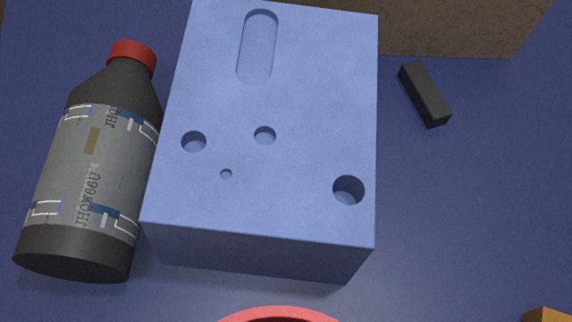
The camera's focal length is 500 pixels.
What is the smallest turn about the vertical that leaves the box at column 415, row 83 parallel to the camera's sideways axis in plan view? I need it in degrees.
70 degrees.
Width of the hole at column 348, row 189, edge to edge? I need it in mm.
17 mm.
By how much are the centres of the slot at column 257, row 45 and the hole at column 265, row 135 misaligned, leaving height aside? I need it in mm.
59 mm.
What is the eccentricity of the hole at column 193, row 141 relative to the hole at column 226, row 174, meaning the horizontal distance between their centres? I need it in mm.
25 mm.
